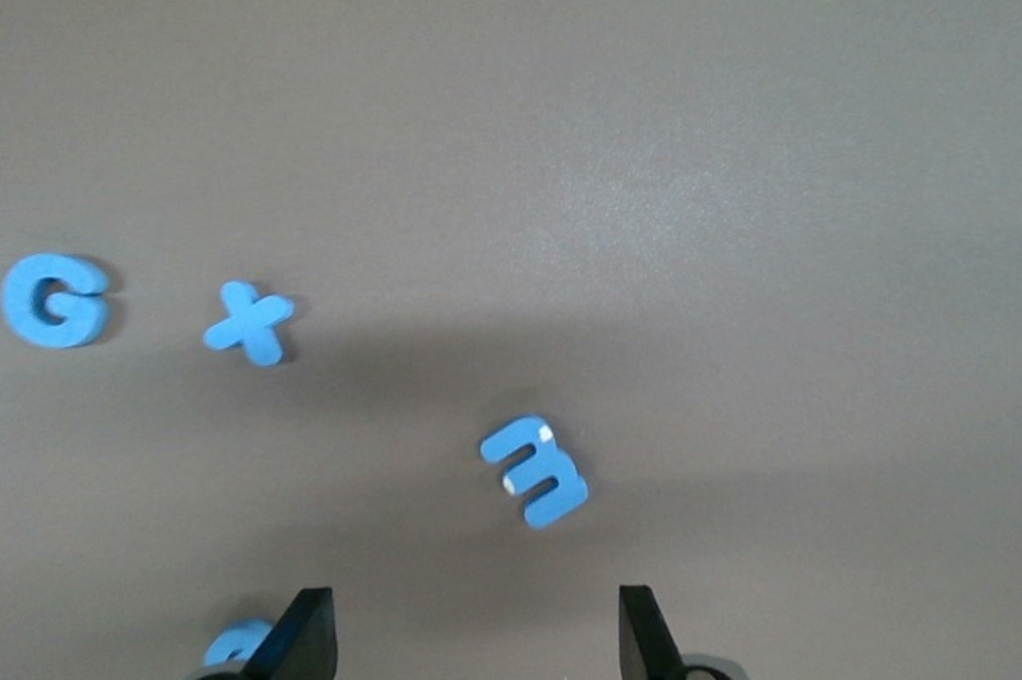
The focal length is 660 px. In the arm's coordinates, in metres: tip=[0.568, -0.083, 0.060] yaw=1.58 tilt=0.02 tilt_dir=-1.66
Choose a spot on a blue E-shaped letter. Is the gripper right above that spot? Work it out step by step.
Blue E-shaped letter: at (535, 469)
Spot straight below the gripper: (490, 521)
Offset right in the picture ≈ 0.015 m
Offset up in the picture ≈ 0.020 m
Picture right, in the arm's axes = (cos(yaw), sin(yaw)) = (cos(1.58), sin(1.58)) = (-0.009, 1.000)
Picture up, in the arm's axes = (-sin(yaw), cos(yaw)) = (-1.000, -0.009)
Move = offset right × picture right + offset up × picture up = 0.015 × (-0.009, 1.000) + 0.020 × (-1.000, -0.009) = (-0.020, 0.015) m
Target = tip + move = (0.568, -0.083) + (-0.020, 0.015) = (0.548, -0.068) m
Distance to move = √((-0.020)² + 0.015²) = 0.025 m
Lined up (within 0.02 m)? 0.025 ≥ 0.02, so no
